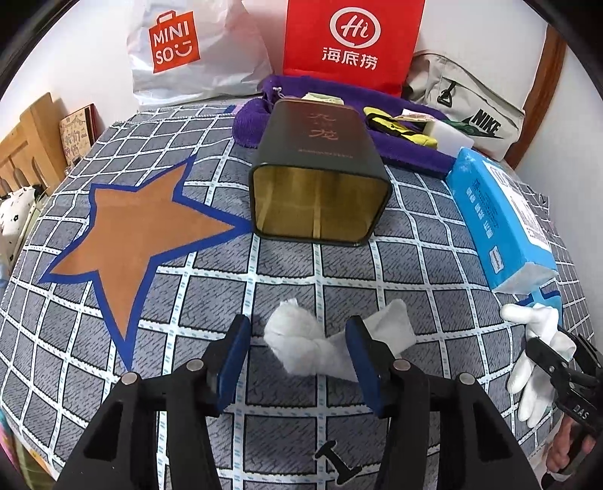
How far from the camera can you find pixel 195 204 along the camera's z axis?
0.538ft

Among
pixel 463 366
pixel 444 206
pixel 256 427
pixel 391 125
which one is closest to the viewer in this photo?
pixel 256 427

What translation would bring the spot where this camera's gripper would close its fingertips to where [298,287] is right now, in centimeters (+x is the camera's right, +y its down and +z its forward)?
(0.1, -2.0, 1.0)

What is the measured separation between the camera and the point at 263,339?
12.0cm

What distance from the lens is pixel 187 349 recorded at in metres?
0.110

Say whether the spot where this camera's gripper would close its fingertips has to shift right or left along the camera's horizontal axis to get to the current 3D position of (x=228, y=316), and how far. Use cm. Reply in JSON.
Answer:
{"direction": "left", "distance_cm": 3.9}

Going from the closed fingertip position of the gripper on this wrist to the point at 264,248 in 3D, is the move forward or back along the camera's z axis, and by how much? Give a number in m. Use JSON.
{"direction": "forward", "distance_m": 0.022}

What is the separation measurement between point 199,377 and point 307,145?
125mm

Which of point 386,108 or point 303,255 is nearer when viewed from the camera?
point 303,255

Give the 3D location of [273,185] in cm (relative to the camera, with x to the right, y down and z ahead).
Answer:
(-1.3, -4.2, 12.1)

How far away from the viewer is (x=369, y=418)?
101 mm

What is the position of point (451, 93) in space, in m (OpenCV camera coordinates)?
(0.303, -0.334, 0.288)

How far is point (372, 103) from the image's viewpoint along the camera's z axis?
0.325 m

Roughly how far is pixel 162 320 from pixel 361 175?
0.454 feet

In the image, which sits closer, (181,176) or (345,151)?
(345,151)

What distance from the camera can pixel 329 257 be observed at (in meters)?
0.155

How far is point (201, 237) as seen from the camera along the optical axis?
0.151m

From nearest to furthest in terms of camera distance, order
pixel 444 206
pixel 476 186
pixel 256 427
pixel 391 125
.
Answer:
pixel 256 427
pixel 476 186
pixel 444 206
pixel 391 125

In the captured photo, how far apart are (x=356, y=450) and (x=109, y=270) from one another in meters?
0.196

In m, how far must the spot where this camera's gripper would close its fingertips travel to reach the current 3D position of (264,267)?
0.041

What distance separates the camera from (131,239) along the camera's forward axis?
0.143m

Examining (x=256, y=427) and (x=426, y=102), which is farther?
(x=426, y=102)

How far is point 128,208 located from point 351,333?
0.198 metres

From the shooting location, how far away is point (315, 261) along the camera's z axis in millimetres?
152

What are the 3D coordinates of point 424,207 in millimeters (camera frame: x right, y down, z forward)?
(127, -55, 202)

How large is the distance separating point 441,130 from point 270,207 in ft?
0.927

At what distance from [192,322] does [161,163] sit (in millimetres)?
179
